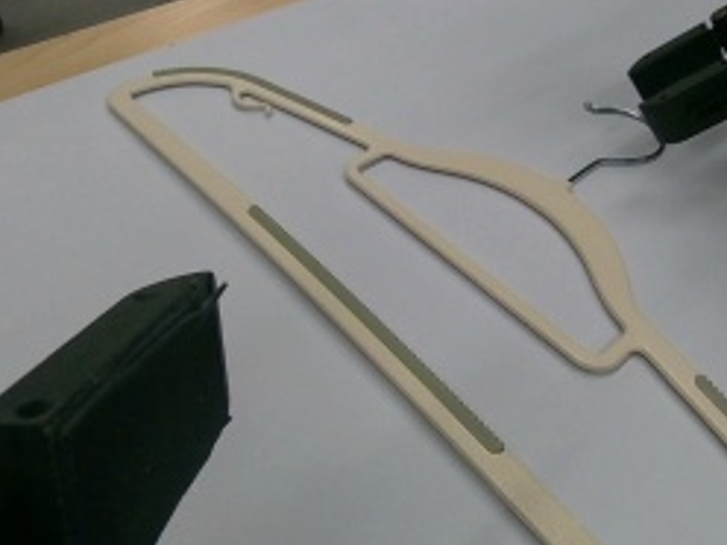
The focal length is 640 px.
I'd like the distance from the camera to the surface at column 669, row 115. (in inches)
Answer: 10.4 inches
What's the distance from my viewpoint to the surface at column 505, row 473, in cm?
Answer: 19.7 centimeters
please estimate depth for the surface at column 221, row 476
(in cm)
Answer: 20.6 centimeters
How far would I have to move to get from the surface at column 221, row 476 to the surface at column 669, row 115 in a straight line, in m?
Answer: 0.229 meters
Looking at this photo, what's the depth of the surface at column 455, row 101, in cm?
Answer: 34.3 centimeters
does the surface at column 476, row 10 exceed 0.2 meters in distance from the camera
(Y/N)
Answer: Y
